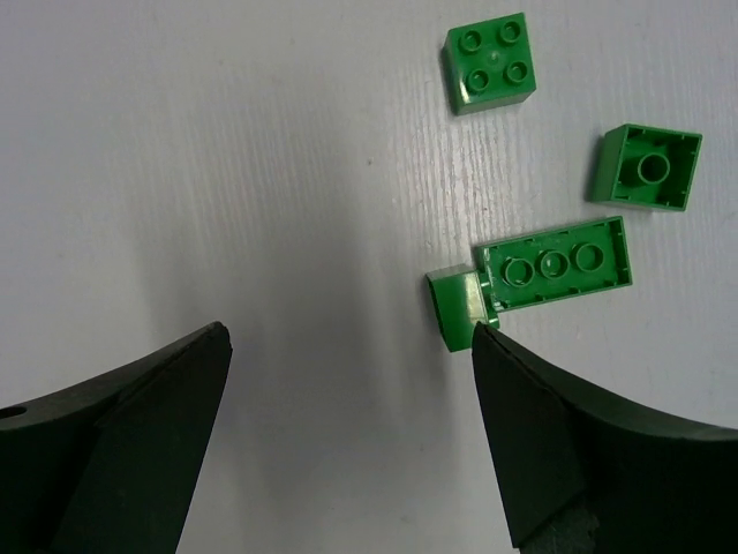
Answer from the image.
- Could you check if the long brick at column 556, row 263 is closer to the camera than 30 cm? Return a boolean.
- true
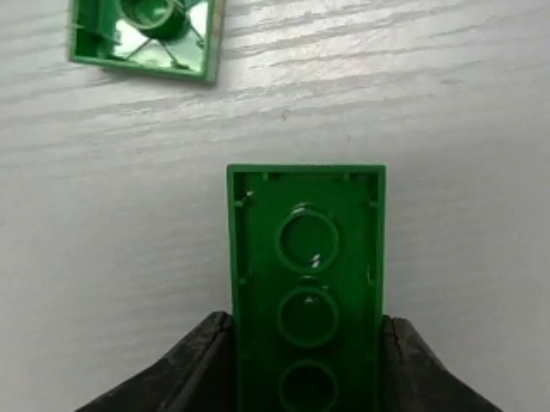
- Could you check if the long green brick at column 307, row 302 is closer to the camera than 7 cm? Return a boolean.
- false
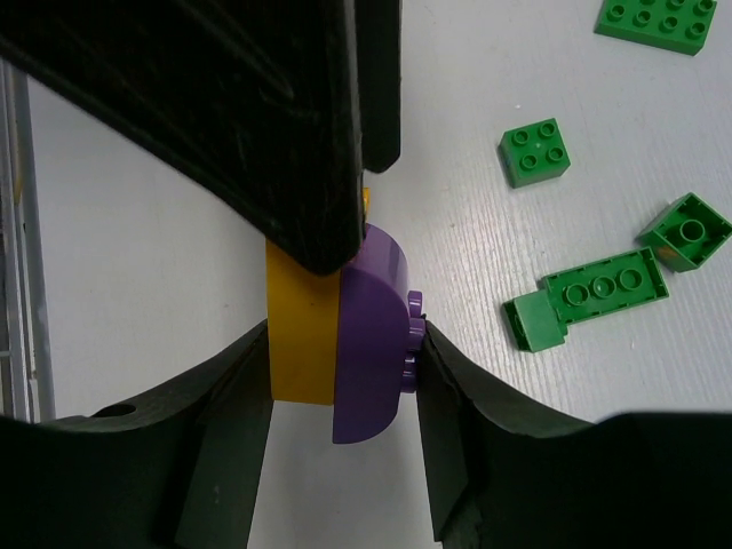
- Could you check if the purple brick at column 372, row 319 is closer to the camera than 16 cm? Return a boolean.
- true
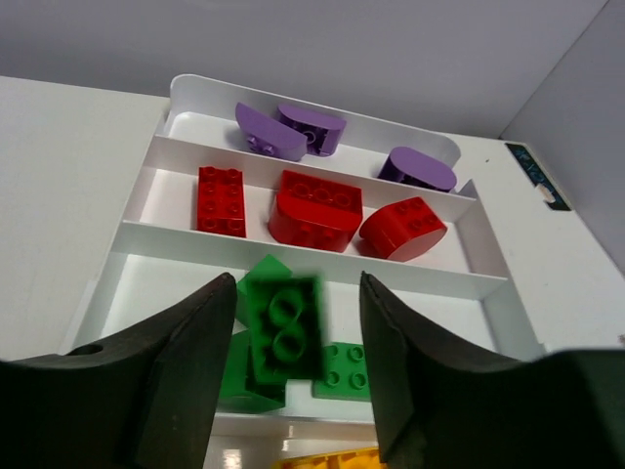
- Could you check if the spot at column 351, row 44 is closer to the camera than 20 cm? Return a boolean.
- false
